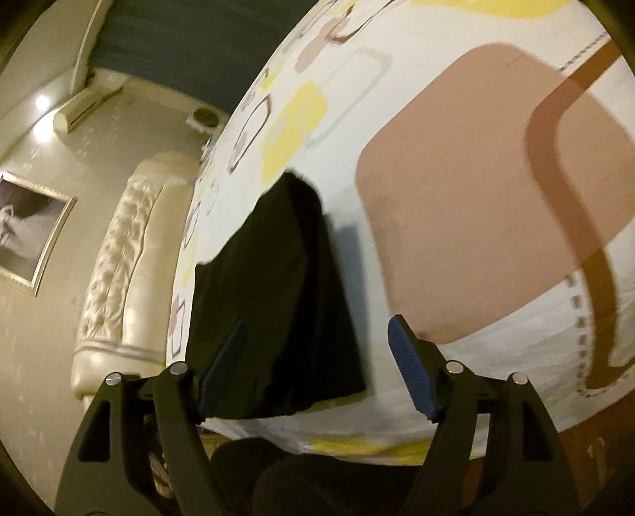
The distance from point <194, 77> to the padded cream headboard at <127, 254> is 238.3 cm.
Of point <180, 158> and point <239, 132>, the one farther from the camera is point <180, 158>.
The segment joining point <238, 95> and point <180, 158> has a length of 135.4 cm.
The padded cream headboard at <127, 254> lies at roughly 116.0 cm from the camera.
Along the camera's viewing axis, point <194, 77> is 211.9 cm out.
From the camera's viewpoint, the farther of point <238, 95> and point <110, 294> is point <238, 95>.
